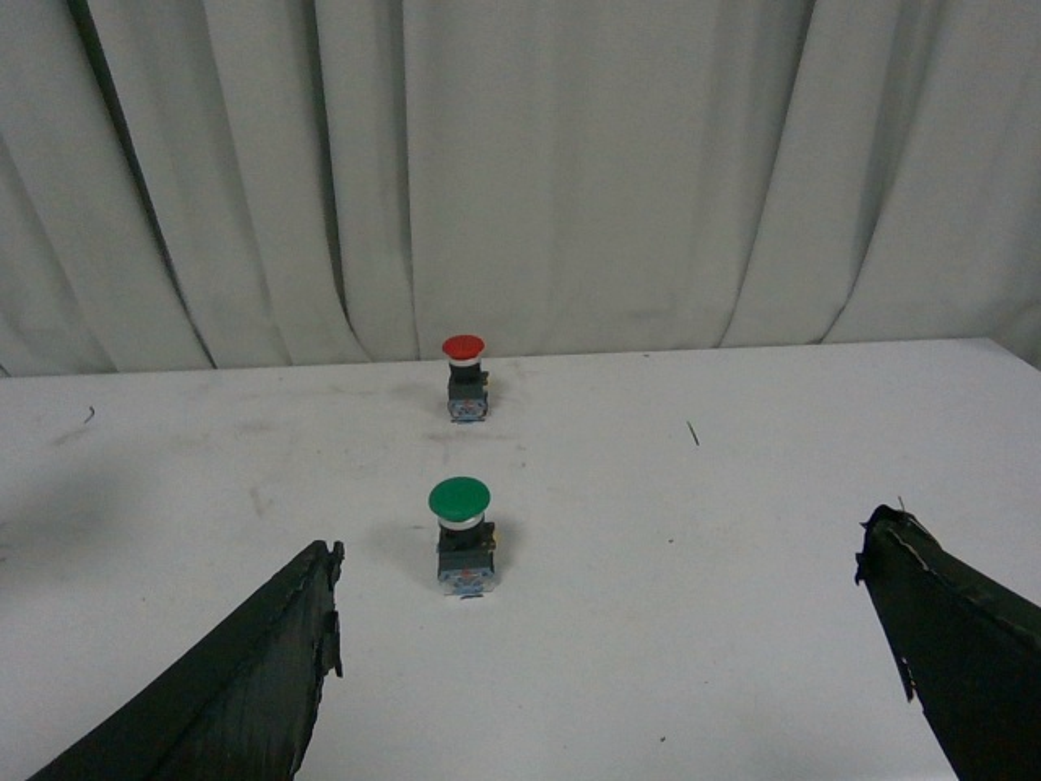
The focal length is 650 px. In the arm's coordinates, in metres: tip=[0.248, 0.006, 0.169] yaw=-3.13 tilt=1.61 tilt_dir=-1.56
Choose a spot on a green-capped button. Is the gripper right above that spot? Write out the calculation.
Green-capped button: pixel (461, 500)
Going straight down, the gripper lands: below the image
Offset right in the image ≈ -0.053 m
Offset up in the image ≈ 0.248 m
Image right, in the arm's axes = (cos(yaw), sin(yaw)) = (cos(-3.13), sin(-3.13)) = (-1.000, -0.012)
Image up, in the arm's axes = (-sin(yaw), cos(yaw)) = (0.012, -1.000)
Move = offset right · image right + offset up · image up = -0.053 · (-1.000, -0.012) + 0.248 · (0.012, -1.000) = (0.056, -0.247) m
Goal = tip + move = (0.248, 0.006) + (0.056, -0.247) = (0.304, -0.241) m
Distance to move = √(0.056² + (-0.247)²) = 0.253 m
Lined up (within 0.02 m)? 0.253 ≥ 0.02, so no
